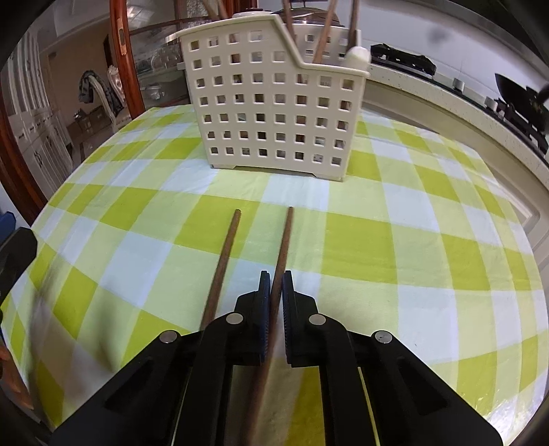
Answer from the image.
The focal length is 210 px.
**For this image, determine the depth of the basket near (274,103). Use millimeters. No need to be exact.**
146mm

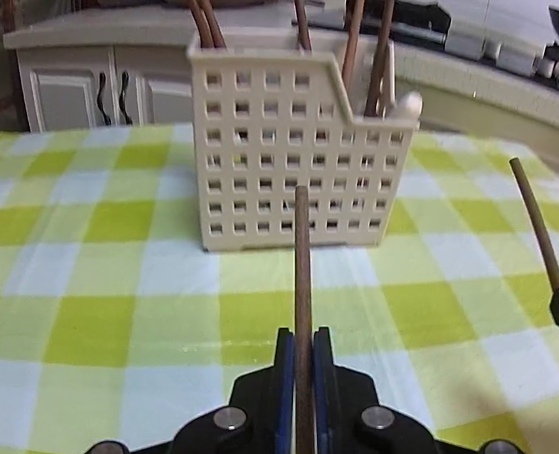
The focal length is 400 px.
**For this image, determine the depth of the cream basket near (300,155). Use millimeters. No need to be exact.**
251mm

